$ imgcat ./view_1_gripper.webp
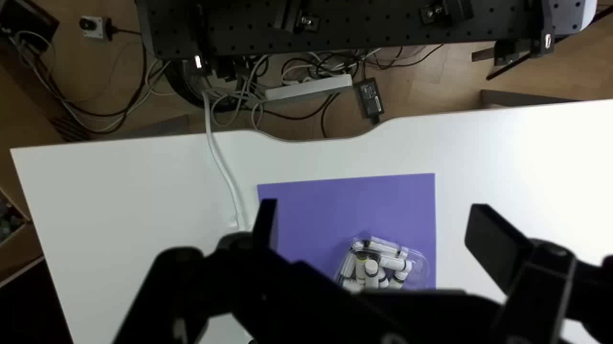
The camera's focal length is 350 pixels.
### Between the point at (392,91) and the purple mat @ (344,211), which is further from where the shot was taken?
From the camera's viewpoint, the farther of the purple mat @ (344,211) and the point at (392,91) is the point at (392,91).

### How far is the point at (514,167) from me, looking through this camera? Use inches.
Relative to the camera, the point at (514,167) sits at a depth of 24.2 inches.

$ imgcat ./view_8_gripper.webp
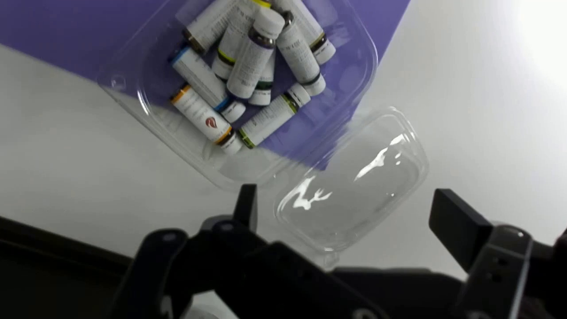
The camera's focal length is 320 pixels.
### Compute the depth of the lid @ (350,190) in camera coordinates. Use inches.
The photo places the lid @ (350,190) at a depth of 15.3 inches.

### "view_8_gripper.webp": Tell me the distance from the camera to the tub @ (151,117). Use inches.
Measured from the camera, the tub @ (151,117) is 12.3 inches away.

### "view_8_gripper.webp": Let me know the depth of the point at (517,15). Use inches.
The camera sees the point at (517,15) at a depth of 13.8 inches.

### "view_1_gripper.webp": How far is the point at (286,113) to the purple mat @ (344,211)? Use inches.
From the point at (286,113) to the purple mat @ (344,211) it is 30.1 inches.

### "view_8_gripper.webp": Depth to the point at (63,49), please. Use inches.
Seen from the camera, the point at (63,49) lies at a depth of 11.0 inches.

